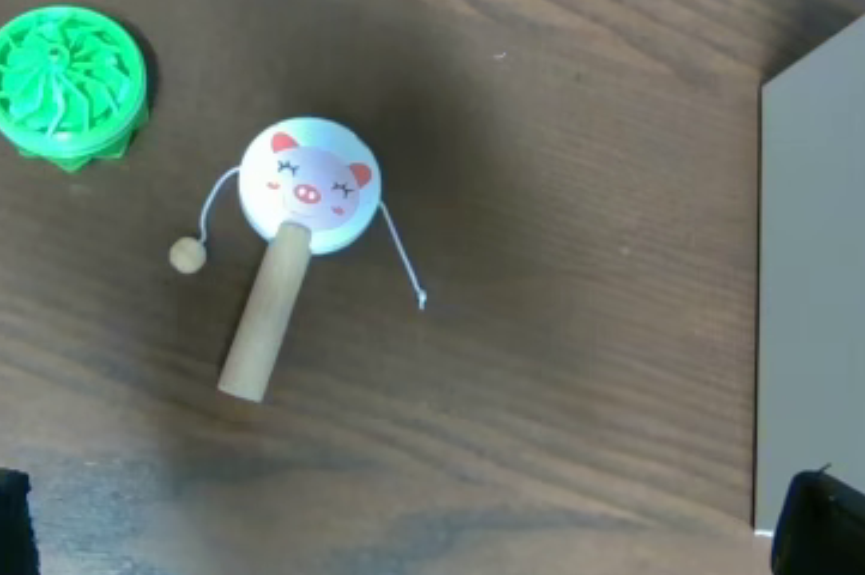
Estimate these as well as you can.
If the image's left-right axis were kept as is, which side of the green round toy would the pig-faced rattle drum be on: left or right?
Right.
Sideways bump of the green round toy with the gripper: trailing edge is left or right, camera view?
Right.
